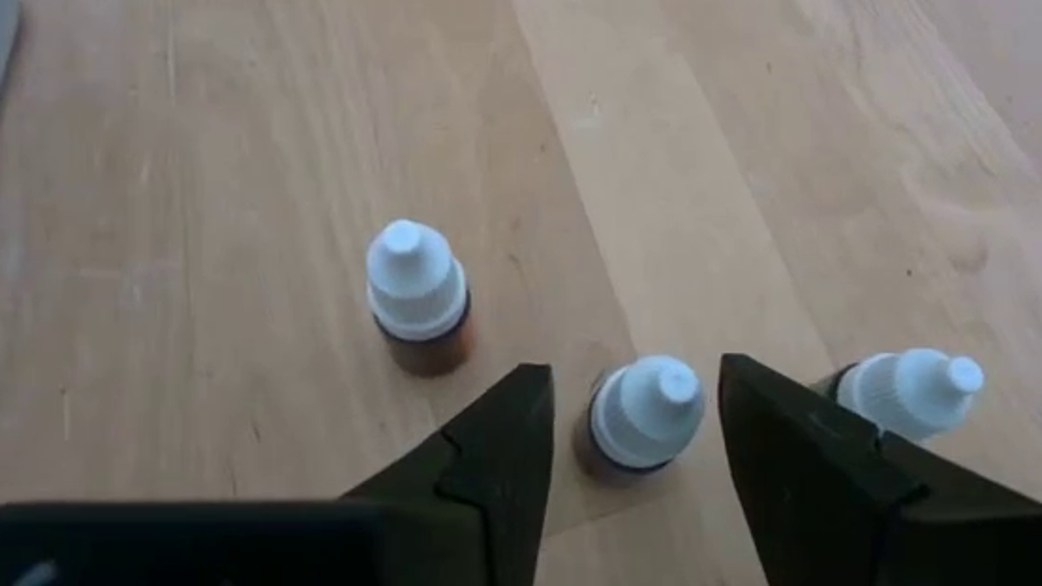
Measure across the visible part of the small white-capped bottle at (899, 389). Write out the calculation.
Physical size ≈ 2.4 cm
Edges: (835, 374), (969, 405)
Size in the image = √((969 − 835)² + (405 − 374)²) = 138 px
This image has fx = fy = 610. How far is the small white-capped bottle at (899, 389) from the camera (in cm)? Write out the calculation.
Distance = focal length × physical size / size in the image = 610 × 2.4 / 138 = 10.6 cm
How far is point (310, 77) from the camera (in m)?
0.162
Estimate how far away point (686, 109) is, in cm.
17.4
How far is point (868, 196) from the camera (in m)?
0.168
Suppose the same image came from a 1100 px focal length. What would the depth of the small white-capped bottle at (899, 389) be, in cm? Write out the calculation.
Distance = focal length × physical size / size in the image = 1100 × 2.4 / 138 = 19.1 cm
